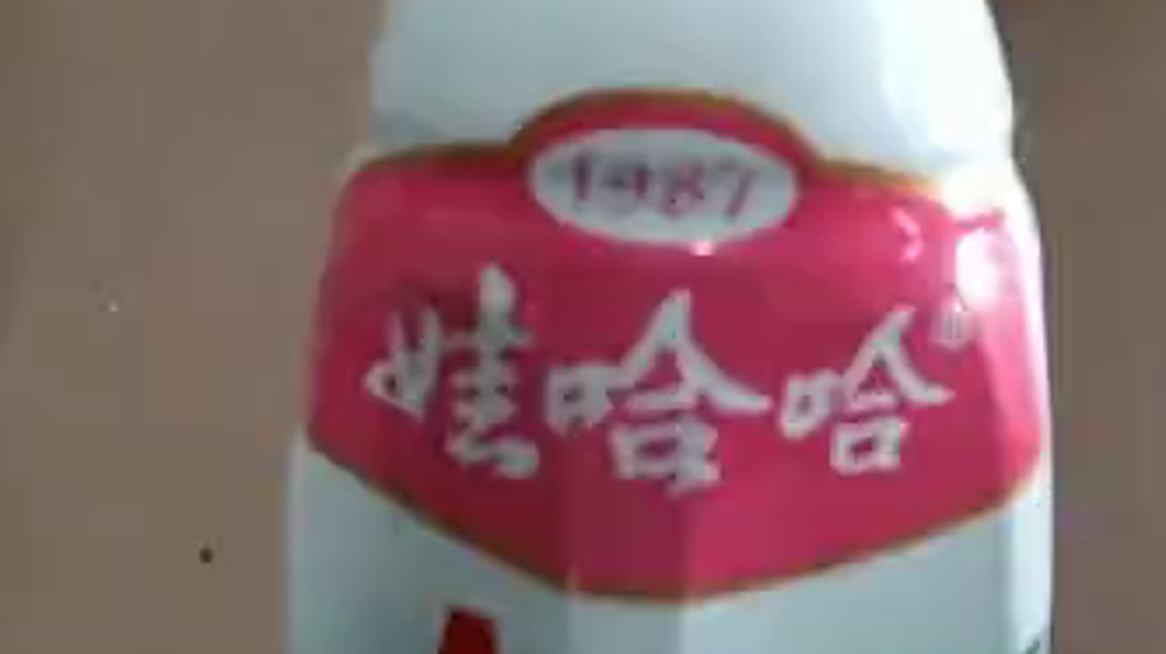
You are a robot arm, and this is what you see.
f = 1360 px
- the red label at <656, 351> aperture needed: 2.8cm
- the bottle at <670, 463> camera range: 7.4cm
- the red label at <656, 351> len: 4.5cm
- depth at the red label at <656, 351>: 7.3cm
